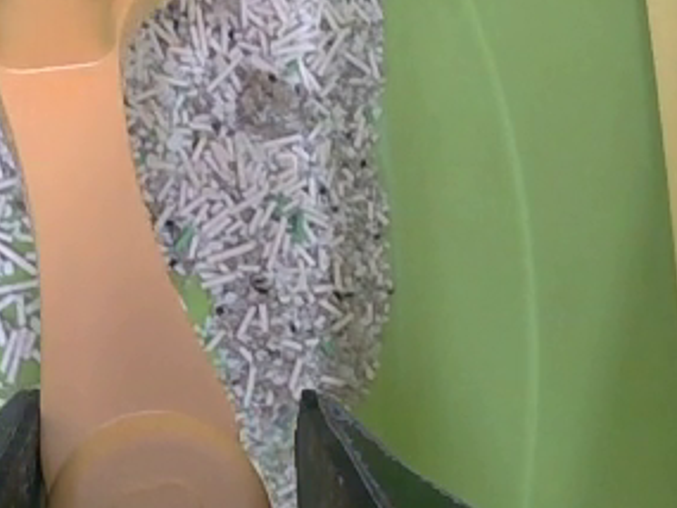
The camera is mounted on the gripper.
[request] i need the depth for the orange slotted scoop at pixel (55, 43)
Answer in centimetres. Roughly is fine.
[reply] 15 cm
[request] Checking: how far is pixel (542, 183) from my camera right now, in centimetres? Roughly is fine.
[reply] 21 cm
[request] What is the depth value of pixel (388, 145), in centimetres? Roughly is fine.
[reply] 25 cm
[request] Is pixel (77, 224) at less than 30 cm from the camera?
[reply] yes
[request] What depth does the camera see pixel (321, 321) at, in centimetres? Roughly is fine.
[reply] 23 cm
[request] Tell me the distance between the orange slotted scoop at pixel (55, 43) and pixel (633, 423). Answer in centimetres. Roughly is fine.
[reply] 13 cm
